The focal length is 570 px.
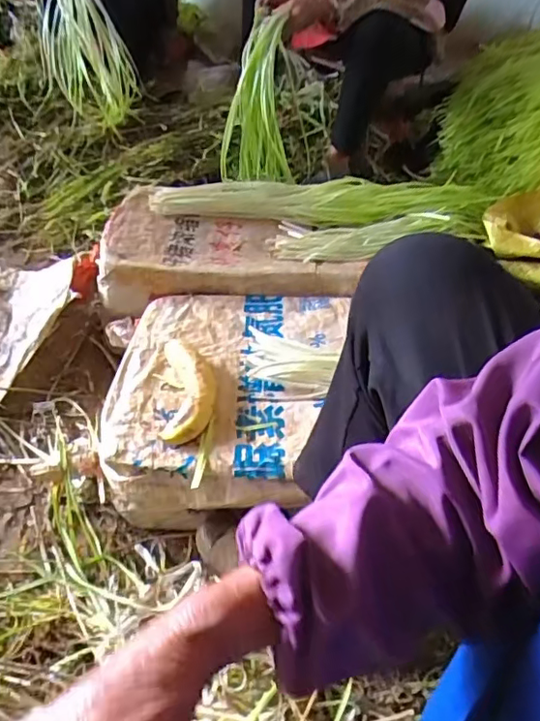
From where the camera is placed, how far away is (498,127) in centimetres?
132.2

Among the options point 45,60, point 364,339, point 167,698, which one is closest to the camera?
point 167,698

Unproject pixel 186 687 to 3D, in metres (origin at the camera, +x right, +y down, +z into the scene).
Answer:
(-0.037, 0.142, 0.252)

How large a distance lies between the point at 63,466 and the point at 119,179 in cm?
96.3

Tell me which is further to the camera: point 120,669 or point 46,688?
point 46,688

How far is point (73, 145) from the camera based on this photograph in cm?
163.6

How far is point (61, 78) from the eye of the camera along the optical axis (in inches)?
74.48

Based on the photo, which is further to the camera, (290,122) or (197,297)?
(290,122)

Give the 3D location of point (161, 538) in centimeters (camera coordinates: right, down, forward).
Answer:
(-14.5, 23.6, 76.4)

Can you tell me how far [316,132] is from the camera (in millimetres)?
1519

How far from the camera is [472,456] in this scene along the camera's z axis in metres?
0.316

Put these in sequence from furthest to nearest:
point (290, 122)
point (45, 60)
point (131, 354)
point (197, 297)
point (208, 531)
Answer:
point (45, 60), point (290, 122), point (197, 297), point (131, 354), point (208, 531)

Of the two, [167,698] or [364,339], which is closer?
[167,698]

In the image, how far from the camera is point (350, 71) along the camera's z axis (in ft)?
4.394

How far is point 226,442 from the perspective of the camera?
72.0cm

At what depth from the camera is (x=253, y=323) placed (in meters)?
0.896

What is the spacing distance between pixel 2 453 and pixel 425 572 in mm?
750

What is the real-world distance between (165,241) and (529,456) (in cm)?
86.0

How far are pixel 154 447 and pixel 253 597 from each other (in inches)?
17.58

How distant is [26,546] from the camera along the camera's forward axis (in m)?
0.765

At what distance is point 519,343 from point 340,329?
0.532 meters

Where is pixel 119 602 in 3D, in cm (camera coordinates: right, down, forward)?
(-17.1, 27.3, 65.3)

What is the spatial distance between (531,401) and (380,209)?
0.889 meters
